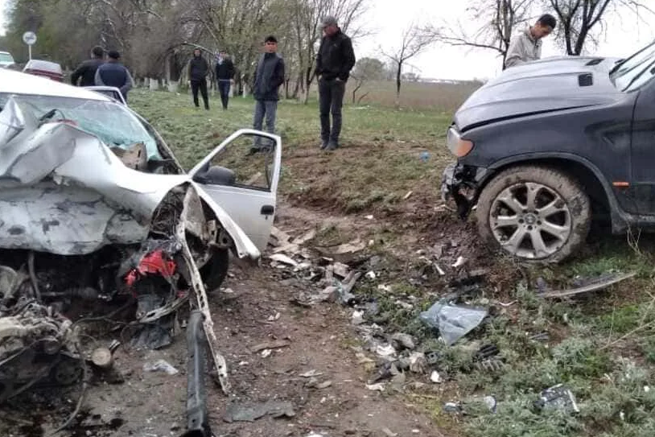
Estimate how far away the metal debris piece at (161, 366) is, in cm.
430.5
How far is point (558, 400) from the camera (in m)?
4.059
